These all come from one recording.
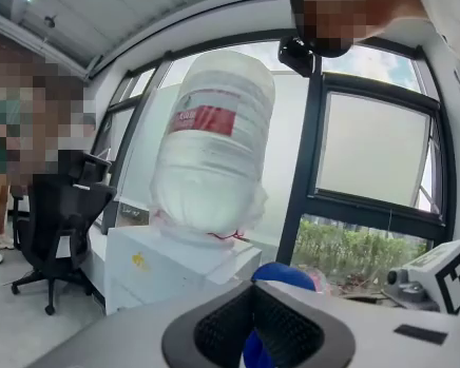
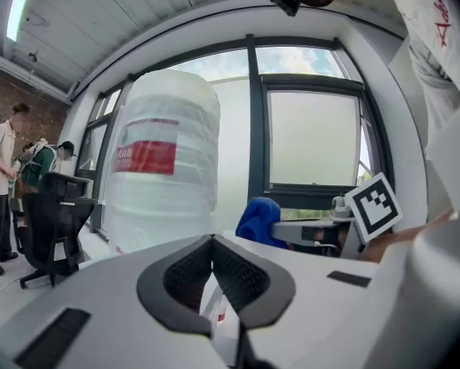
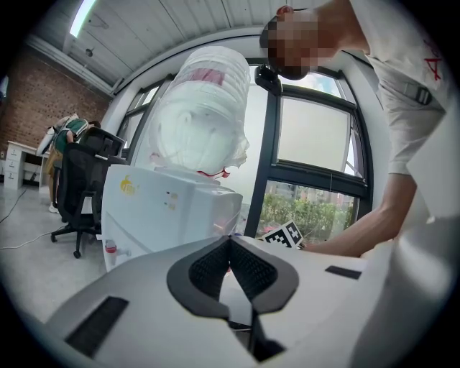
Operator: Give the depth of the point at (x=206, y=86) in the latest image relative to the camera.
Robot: 19.2 cm
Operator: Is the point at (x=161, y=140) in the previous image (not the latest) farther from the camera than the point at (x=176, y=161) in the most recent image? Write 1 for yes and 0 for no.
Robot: 0
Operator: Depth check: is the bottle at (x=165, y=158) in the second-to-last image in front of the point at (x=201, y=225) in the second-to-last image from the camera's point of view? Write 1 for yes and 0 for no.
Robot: 1
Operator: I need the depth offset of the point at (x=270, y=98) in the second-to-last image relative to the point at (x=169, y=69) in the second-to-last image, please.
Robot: -28.2 cm
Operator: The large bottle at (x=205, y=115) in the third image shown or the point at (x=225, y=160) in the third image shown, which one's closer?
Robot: The large bottle at (x=205, y=115) in the third image shown
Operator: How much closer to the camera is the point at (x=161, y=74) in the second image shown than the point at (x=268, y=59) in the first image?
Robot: 99.9 cm
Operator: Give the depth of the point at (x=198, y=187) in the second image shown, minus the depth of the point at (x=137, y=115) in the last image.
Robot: -125.8 cm
